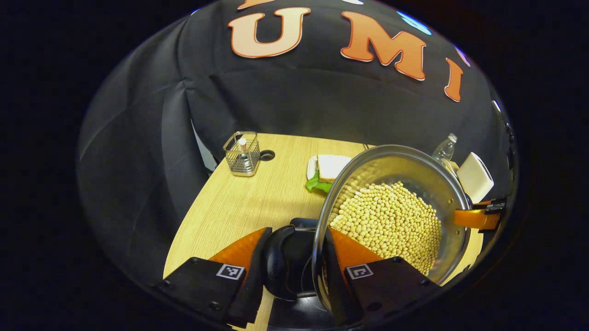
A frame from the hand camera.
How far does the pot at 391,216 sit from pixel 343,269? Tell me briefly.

Just about 141 millimeters.

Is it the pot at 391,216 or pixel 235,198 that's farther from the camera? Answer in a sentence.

Pixel 235,198 is the farther one.

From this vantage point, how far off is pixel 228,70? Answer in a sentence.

I'd say 413 millimeters.

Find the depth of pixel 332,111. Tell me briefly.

Around 517 millimeters.

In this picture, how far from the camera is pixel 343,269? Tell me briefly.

Somewhere near 67 millimeters.

